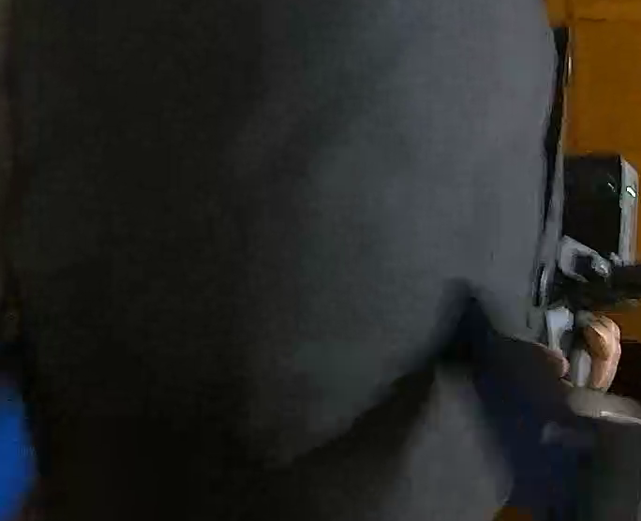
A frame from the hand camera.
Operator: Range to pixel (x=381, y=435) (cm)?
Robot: Estimated at 9.9 cm.
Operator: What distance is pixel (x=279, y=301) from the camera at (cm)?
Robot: Estimated at 8.2 cm.
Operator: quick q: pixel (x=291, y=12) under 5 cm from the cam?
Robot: No.
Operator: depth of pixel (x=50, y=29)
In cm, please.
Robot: Roughly 7.9 cm from the viewpoint.
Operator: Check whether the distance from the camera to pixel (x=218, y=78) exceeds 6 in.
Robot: No.
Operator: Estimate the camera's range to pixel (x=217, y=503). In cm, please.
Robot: 9.1 cm from the camera.
